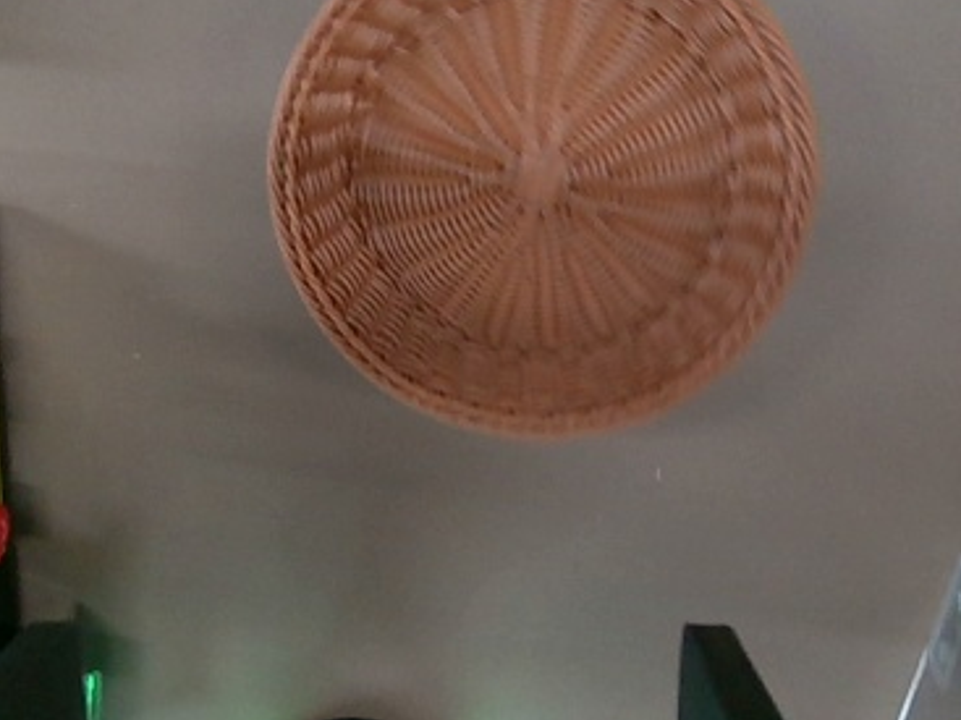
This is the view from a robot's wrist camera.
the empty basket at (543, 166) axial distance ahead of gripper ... 17.3 inches
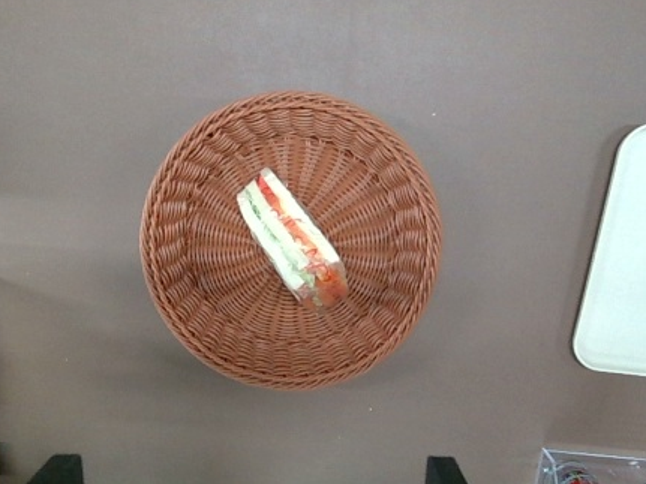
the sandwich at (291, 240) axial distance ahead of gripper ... 14.3 inches
